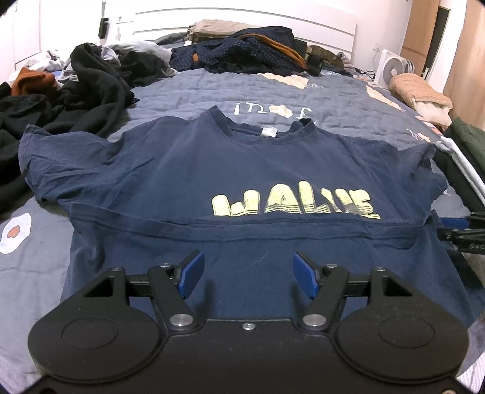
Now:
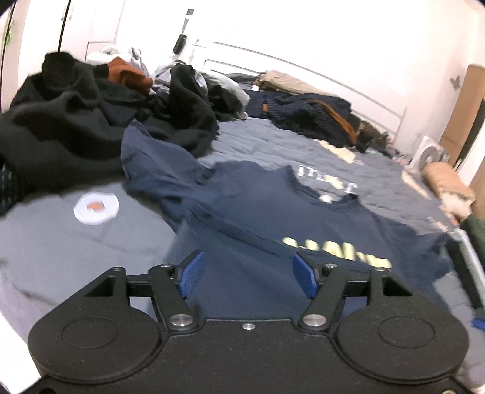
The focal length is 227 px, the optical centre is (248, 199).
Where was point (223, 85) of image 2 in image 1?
[138, 50]
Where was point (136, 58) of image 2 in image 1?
[55, 59]
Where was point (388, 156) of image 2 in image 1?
[347, 75]
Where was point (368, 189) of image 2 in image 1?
[327, 110]
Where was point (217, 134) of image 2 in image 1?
[137, 100]
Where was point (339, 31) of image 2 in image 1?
out of view
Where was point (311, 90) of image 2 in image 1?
[247, 28]
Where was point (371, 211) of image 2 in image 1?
[333, 134]
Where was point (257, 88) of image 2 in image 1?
[189, 42]
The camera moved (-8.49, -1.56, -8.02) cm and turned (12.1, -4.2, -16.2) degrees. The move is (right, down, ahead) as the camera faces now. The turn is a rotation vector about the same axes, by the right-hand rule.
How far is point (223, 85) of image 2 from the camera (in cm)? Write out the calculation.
Same point in image 1: (138, 50)
Lens distortion: too large to triangulate
Depth by eye ≈ 72.4 cm
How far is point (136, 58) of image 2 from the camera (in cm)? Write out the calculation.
Same point in image 1: (55, 59)
Lens distortion: too large to triangulate
Depth by eye ≈ 86.7 cm
